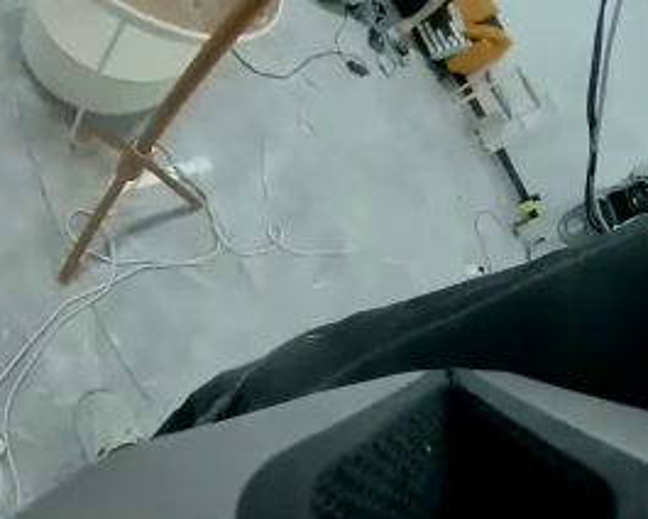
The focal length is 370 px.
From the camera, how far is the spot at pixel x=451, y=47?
9.9 feet.

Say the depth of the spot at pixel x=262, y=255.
4.9 feet.

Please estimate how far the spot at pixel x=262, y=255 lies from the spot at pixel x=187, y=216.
1.1 feet.

